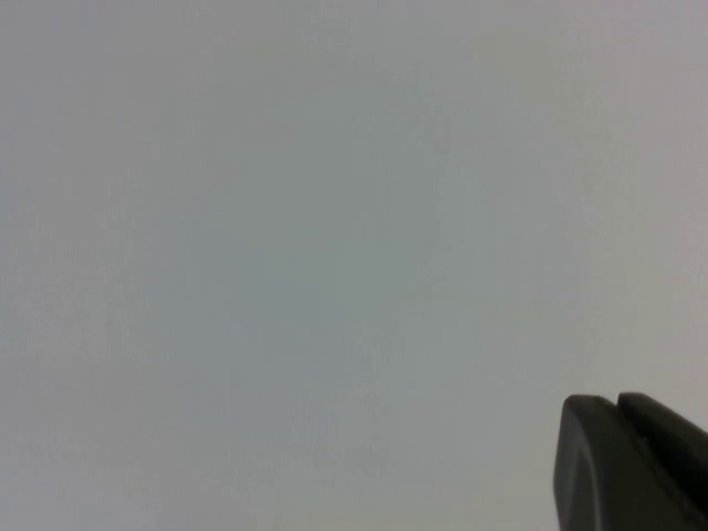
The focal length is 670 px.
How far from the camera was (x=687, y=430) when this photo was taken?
0.097 metres

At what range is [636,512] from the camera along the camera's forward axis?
7.6 centimetres

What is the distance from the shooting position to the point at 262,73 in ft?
1.292

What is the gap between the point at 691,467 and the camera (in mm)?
87

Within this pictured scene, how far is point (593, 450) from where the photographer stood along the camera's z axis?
0.093m

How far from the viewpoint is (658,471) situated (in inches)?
3.36
